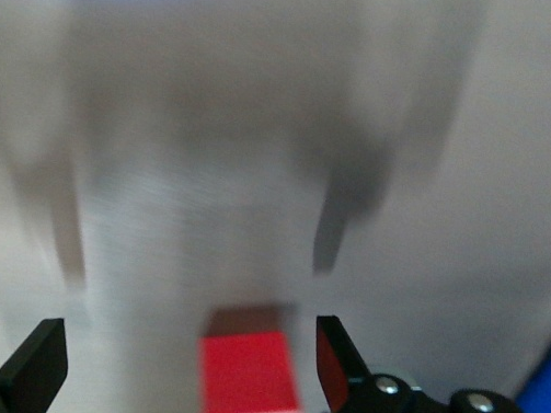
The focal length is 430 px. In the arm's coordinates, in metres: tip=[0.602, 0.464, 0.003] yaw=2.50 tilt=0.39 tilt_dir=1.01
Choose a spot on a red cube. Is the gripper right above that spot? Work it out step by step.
Red cube: pixel (244, 377)
Where the gripper would land: (191, 309)
Error right in the image ~ 0.020 m
Error up in the image ~ -0.016 m
Image right, in the arm's axes = (cos(yaw), sin(yaw)) = (cos(2.50), sin(2.50)) = (-0.801, 0.598)
Image up, in the arm's axes = (-sin(yaw), cos(yaw)) = (-0.598, -0.801)
Move = error right * image right + error up * image up = 0.020 * (-0.801, 0.598) + (-0.016) * (-0.598, -0.801) = (-0.006, 0.025) m
New position = tip + move = (0.602, 0.464) + (-0.006, 0.025) = (0.596, 0.489) m
Length of the move = sqrt((-0.006)**2 + 0.025**2) = 0.026 m
Lined up (within 0.02 m)? 0.026 >= 0.02, so no
